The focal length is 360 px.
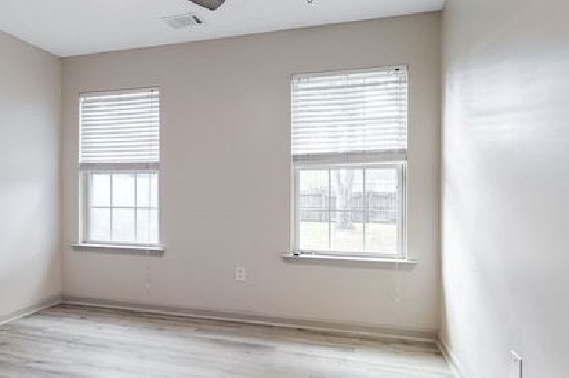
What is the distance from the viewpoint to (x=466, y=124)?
2306 mm

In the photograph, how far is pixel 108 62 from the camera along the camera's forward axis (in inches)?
136

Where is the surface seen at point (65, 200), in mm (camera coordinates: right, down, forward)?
(-2316, 123, 3518)

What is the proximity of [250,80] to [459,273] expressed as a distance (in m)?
2.20

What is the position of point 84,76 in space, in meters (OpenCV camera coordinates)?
(-2.06, -1.15, 3.49)

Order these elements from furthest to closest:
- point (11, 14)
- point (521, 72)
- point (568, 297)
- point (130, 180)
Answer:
point (130, 180)
point (11, 14)
point (521, 72)
point (568, 297)

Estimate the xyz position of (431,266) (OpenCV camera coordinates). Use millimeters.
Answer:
(1123, 619, 2955)

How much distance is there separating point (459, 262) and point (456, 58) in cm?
131

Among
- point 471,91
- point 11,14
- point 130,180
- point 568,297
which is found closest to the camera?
point 568,297

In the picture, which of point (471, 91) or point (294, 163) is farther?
point (294, 163)

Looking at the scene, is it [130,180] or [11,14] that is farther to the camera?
[130,180]

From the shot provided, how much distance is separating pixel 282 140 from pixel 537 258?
6.79 ft

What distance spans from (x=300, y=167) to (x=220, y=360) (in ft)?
5.44

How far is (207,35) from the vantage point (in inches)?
125

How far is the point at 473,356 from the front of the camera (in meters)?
2.13

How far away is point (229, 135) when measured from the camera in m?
3.22

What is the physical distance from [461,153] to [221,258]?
2040 mm

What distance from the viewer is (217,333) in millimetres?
2871

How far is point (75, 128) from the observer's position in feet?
11.5

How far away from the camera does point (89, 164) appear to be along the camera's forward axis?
350 cm

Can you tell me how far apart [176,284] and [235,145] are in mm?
1425

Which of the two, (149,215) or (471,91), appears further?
(149,215)

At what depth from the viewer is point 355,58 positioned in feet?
10.0
